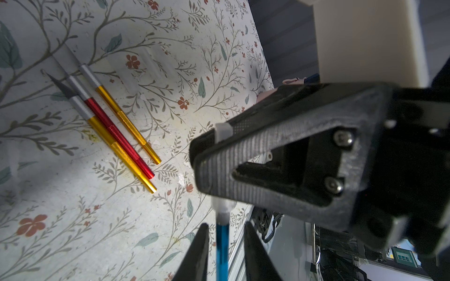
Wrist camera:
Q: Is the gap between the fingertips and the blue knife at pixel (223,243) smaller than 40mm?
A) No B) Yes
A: B
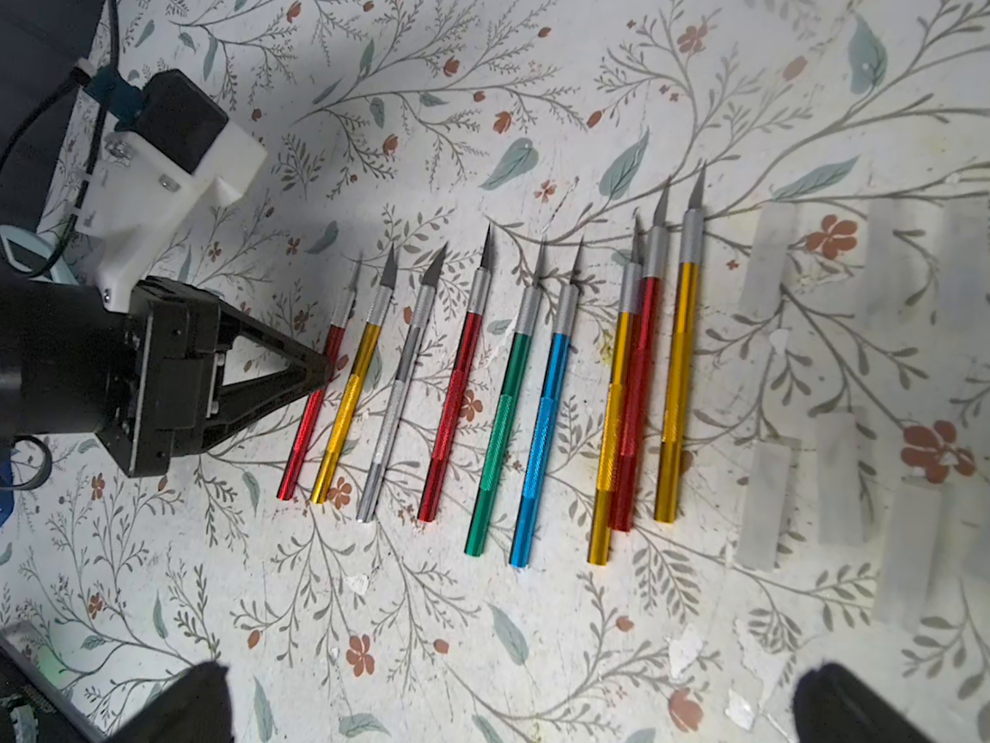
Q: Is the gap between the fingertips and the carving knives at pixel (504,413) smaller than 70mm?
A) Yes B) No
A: B
